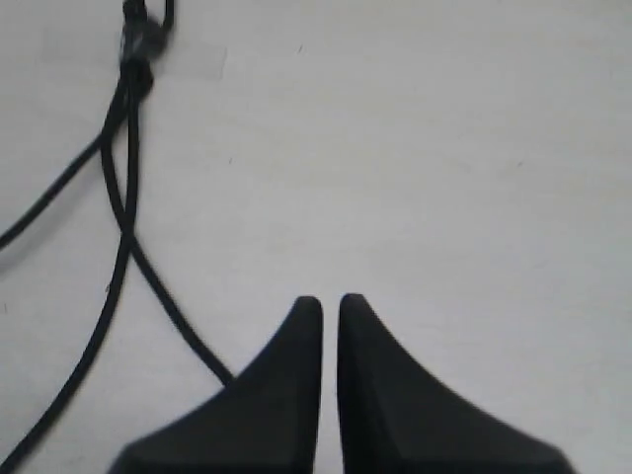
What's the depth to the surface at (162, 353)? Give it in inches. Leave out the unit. 11
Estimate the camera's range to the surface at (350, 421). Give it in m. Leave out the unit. 0.09
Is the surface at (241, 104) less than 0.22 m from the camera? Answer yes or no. no
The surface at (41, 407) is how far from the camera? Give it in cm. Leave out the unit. 28
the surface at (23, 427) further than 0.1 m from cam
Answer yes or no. yes
